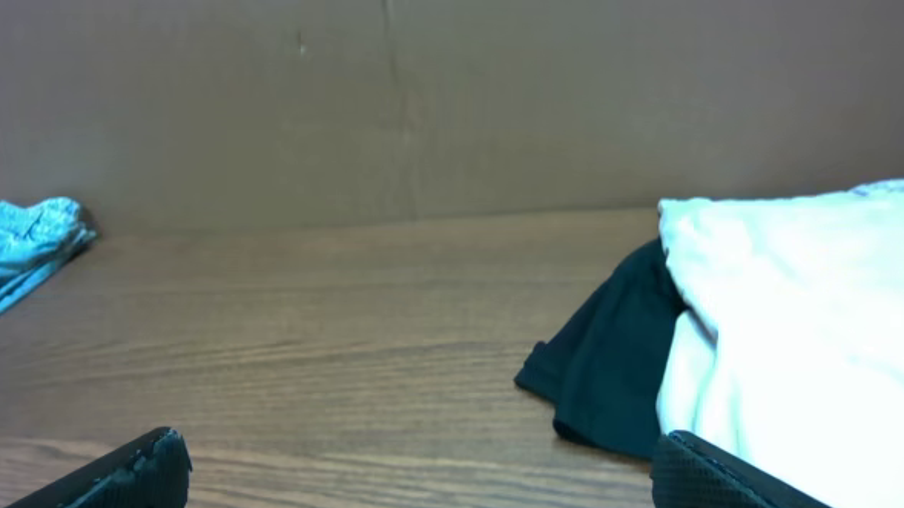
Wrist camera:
In this image, the black garment at (x=593, y=370) sits on the gripper's right.
The forward offset of the black garment at (x=593, y=370) from the gripper's fingertips along the gripper's pointing direction is 21 centimeters.
